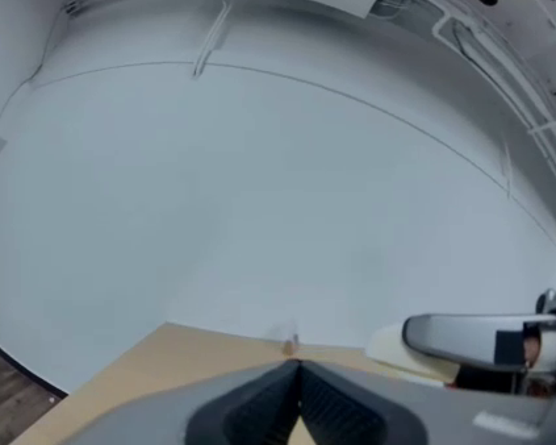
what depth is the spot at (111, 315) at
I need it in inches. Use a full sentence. Looking through the camera, the spot at (111, 315) is about 25.7 in away.
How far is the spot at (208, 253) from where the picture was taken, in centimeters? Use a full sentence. The spot at (208, 253) lies at roughly 77.2 cm from the camera.
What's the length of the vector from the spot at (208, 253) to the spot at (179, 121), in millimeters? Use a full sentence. The Euclidean distance from the spot at (208, 253) to the spot at (179, 121) measures 630 mm.
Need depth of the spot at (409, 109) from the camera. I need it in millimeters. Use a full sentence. The estimated depth of the spot at (409, 109) from the camera is 1069 mm.
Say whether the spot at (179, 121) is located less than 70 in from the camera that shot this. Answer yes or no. yes
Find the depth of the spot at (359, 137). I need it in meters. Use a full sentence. The depth of the spot at (359, 137) is 0.964 m.
